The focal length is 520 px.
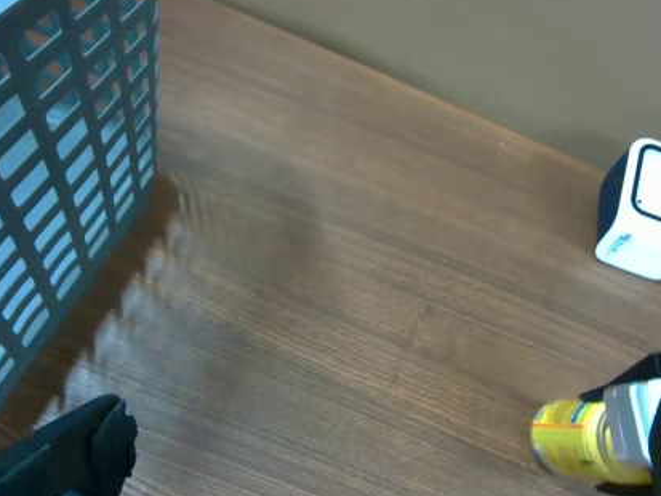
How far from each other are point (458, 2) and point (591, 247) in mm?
306

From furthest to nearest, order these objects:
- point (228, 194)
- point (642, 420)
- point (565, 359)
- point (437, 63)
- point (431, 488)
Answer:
point (437, 63) → point (228, 194) → point (565, 359) → point (431, 488) → point (642, 420)

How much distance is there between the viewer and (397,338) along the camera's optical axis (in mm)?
447

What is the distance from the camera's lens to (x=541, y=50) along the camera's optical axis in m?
0.548

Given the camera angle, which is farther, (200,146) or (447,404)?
(200,146)

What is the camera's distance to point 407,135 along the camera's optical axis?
0.588m

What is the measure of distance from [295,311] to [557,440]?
0.231 m

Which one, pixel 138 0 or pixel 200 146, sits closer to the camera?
pixel 138 0

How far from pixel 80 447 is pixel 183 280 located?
37.5cm

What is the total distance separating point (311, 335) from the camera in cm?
43.9

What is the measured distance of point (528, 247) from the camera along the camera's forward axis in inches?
20.54

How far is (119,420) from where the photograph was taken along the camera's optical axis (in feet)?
0.322

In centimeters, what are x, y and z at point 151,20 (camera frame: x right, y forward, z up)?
(-11.2, 33.9, 14.4)

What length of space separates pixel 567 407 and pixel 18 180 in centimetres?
37.7

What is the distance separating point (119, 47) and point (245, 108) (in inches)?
10.48

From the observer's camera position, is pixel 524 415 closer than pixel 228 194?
Yes

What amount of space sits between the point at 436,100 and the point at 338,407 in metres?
0.399

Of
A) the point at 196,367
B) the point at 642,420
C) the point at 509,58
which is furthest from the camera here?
the point at 509,58

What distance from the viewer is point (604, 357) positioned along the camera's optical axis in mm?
462

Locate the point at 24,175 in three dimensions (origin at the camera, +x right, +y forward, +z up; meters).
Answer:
(-0.152, 0.278, 0.037)

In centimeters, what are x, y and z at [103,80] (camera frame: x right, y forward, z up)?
(-12.9, 31.1, 9.6)

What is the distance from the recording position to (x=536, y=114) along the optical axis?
0.608 metres

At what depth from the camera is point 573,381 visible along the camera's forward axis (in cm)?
44.5
